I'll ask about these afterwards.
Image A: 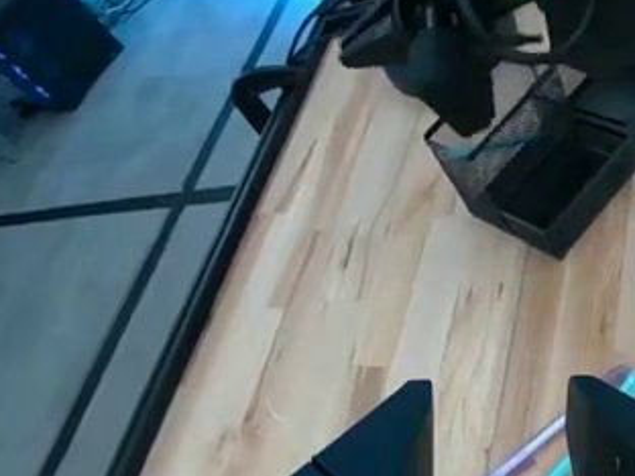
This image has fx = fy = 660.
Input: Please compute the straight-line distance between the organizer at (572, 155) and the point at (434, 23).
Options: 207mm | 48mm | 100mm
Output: 207mm
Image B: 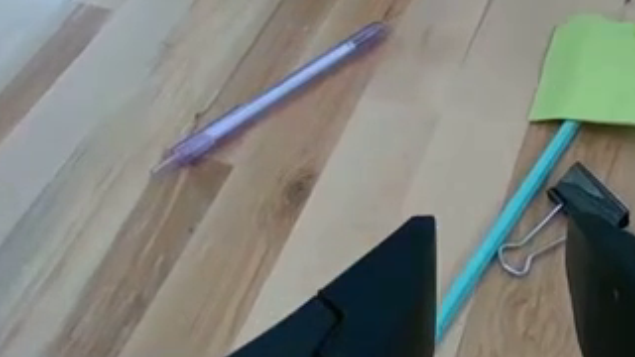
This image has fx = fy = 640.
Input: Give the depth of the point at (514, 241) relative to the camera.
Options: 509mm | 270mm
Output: 270mm
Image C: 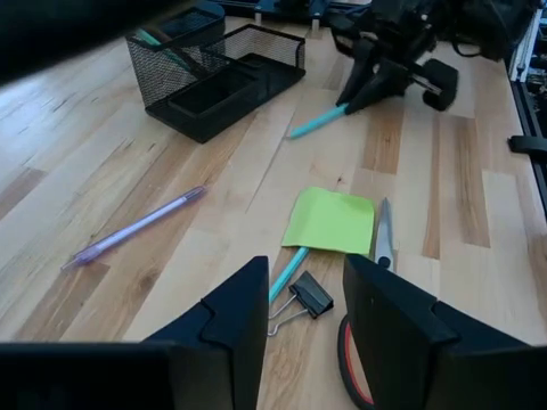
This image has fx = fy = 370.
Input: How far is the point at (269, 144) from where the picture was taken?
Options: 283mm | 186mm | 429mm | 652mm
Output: 429mm
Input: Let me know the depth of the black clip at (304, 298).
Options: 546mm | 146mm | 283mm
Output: 283mm
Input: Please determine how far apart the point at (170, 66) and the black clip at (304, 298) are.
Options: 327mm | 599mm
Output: 327mm
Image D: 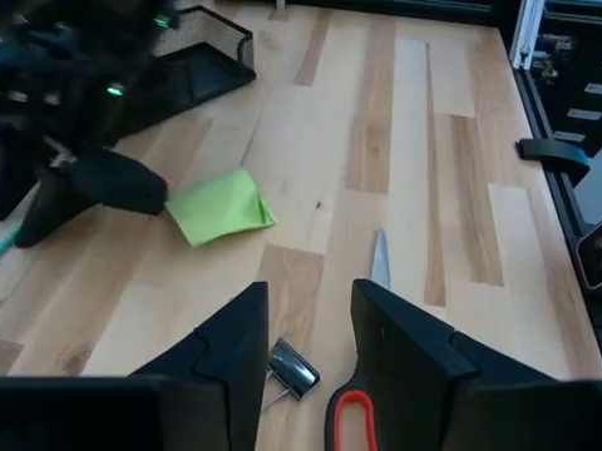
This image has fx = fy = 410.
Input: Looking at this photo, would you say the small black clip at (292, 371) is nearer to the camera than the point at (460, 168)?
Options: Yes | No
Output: Yes
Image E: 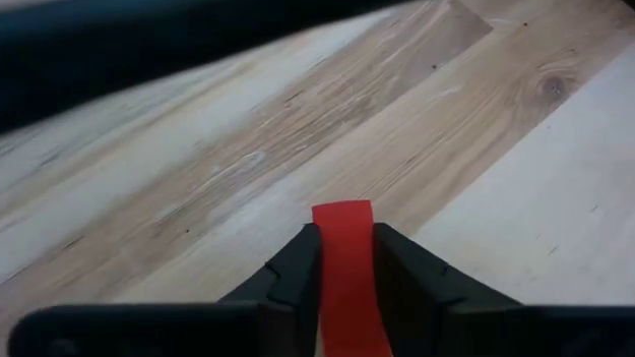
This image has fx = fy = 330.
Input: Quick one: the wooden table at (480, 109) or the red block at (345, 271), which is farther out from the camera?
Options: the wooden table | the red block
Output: the wooden table
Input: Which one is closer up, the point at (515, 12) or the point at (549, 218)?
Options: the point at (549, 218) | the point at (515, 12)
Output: the point at (549, 218)
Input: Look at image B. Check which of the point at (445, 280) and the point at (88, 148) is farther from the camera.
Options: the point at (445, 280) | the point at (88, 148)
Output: the point at (88, 148)
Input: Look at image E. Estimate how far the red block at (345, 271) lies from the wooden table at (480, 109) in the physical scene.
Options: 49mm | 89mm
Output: 89mm
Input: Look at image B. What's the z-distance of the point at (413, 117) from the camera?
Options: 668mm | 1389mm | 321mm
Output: 321mm
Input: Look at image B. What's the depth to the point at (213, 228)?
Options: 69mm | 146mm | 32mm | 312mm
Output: 312mm
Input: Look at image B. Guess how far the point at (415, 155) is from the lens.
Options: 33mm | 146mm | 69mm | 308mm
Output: 308mm
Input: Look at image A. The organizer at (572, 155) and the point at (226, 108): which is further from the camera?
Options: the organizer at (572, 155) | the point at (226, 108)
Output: the point at (226, 108)
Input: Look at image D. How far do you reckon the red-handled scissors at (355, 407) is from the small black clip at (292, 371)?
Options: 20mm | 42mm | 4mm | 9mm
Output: 42mm
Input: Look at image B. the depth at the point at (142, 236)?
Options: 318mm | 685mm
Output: 318mm
